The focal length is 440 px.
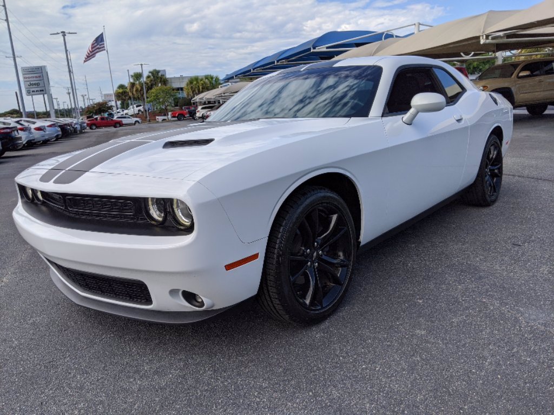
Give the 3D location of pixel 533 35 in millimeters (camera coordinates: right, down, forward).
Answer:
(8572, -5748, 14781)

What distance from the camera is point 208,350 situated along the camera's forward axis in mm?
2146

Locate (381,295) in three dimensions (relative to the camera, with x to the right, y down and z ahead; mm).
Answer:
(611, 513, 2578)

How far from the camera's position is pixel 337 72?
124 inches

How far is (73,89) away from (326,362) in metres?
57.7

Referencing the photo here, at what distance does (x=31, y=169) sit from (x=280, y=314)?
166 centimetres

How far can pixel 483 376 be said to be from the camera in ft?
5.96

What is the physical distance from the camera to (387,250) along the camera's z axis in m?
3.26

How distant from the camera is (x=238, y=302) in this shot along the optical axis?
6.36 feet

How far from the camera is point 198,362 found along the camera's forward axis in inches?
81.1

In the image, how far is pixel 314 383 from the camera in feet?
6.08

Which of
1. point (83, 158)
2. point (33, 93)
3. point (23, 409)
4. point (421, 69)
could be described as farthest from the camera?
point (33, 93)

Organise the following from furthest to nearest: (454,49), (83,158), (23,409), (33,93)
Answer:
(33,93)
(454,49)
(83,158)
(23,409)

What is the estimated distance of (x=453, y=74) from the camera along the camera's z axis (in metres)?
3.89

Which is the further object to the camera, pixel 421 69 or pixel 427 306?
pixel 421 69

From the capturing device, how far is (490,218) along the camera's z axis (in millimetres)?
3865

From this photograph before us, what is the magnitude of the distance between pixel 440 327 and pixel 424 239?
135cm

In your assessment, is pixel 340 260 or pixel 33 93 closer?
pixel 340 260

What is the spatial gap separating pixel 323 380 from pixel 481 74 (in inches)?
599

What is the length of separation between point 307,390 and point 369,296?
0.89m

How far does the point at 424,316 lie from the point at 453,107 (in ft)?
6.19

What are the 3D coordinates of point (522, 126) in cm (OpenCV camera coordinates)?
(669, -222, 1205)
